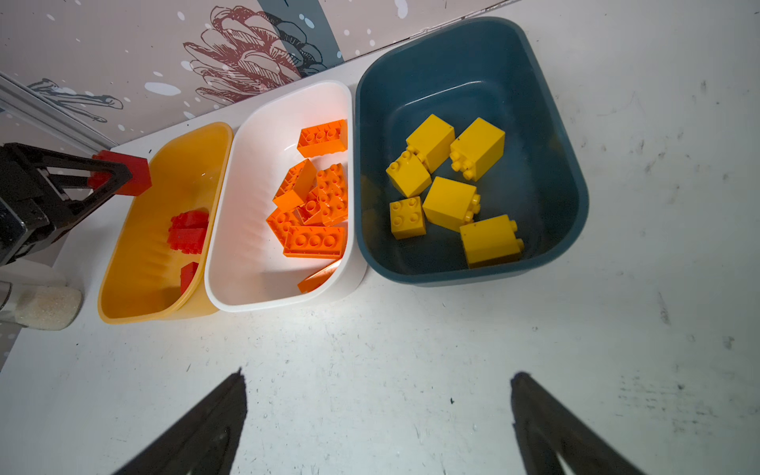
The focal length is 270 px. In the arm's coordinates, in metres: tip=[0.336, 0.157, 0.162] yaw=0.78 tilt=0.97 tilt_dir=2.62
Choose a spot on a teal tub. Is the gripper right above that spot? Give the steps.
Teal tub: at (567, 172)
Where the gripper would land: (443, 378)
Gap right in the image: about 0.108 m
Gap up in the image: about 0.119 m
Image right, in the arm's axes = (cos(yaw), sin(yaw)) = (cos(0.78), sin(0.78)) = (0.711, 0.703)
Image up, in the arm's axes = (-sin(yaw), cos(yaw)) = (-0.703, 0.711)
Move = gap right * image right + gap up * image up = 0.108 * (0.711, 0.703) + 0.119 * (-0.703, 0.711) = (-0.007, 0.161) m
Goal = tip + move = (0.336, 0.157) + (-0.007, 0.161) = (0.329, 0.318) m
Distance to move = sqrt((-0.007)^2 + 0.161^2) = 0.161 m
Lined up (within 0.02 m)? 0.161 >= 0.02, so no
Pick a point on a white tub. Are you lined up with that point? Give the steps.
White tub: at (288, 299)
Where the gripper would land: (443, 378)
Gap right in the image: about -0.109 m
Gap up in the image: about 0.056 m
Image right, in the arm's axes = (cos(yaw), sin(yaw)) = (cos(0.78), sin(0.78)) = (0.711, 0.703)
Image up, in the arm's axes = (-sin(yaw), cos(yaw)) = (-0.703, 0.711)
Move = gap right * image right + gap up * image up = -0.109 * (0.711, 0.703) + 0.056 * (-0.703, 0.711) = (-0.117, -0.037) m
Goal = tip + move = (0.336, 0.157) + (-0.117, -0.037) = (0.219, 0.120) m
Distance to move = sqrt((-0.117)^2 + (-0.037)^2) = 0.123 m
Lined up (within 0.02 m)? 0.123 >= 0.02, so no
